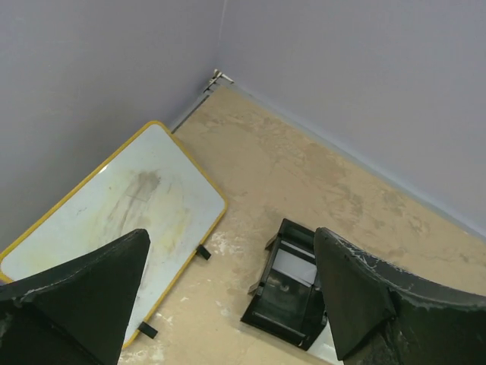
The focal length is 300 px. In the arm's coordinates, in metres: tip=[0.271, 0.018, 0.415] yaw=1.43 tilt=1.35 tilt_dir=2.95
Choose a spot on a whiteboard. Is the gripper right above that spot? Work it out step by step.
Whiteboard: at (149, 186)
Where the gripper would land: (189, 315)
Error right in the image ~ -0.084 m
Error up in the image ~ 0.178 m
Image right, in the arm's axes = (cos(yaw), sin(yaw)) = (cos(1.43), sin(1.43)) = (0.140, 0.990)
Image up, in the arm's axes = (-sin(yaw), cos(yaw)) = (-0.990, 0.140)
Move = error right * image right + error up * image up = -0.084 * (0.140, 0.990) + 0.178 * (-0.990, 0.140) = (-0.188, -0.058) m
New position = tip + move = (0.271, 0.018) + (-0.188, -0.058) = (0.083, -0.040) m
Length of the move = sqrt((-0.188)**2 + (-0.058)**2) = 0.197 m
Lined up (within 0.02 m)? 0.197 >= 0.02, so no
